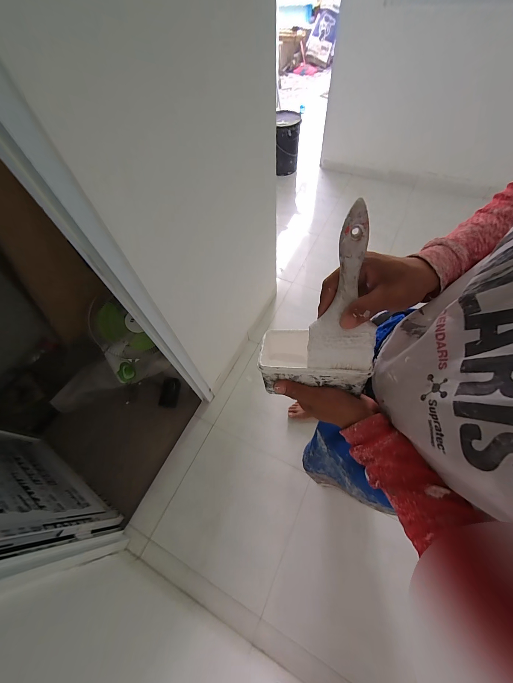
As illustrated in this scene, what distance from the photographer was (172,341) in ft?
2.677

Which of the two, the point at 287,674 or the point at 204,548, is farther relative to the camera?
the point at 204,548

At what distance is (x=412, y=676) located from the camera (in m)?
0.879

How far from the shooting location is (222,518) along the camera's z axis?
1.113 m

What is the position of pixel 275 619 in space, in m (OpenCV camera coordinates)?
(0.069, 1.010, 0.941)

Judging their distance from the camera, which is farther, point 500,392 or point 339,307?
point 339,307

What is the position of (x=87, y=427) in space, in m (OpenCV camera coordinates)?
(-0.928, 0.473, 1.422)

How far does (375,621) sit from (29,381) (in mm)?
1975

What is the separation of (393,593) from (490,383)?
134.4cm

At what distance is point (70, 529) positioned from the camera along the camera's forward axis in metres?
0.843

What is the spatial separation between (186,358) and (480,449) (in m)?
0.845

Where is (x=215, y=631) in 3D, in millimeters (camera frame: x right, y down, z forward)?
(-141, 993, 885)

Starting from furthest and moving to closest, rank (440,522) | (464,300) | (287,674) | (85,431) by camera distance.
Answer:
1. (85,431)
2. (287,674)
3. (440,522)
4. (464,300)

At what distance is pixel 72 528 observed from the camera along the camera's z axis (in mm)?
846

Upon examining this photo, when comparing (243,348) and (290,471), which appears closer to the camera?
(290,471)

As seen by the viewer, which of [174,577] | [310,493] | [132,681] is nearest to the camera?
[132,681]

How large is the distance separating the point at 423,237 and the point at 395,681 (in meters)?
2.334

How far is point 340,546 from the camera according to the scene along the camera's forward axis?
1107 mm

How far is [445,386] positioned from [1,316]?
1.916 metres

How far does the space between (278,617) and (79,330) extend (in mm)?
1356

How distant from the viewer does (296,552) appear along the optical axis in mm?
1077

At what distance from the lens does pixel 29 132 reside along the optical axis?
13.55 inches

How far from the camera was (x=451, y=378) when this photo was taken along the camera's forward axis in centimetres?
22.9
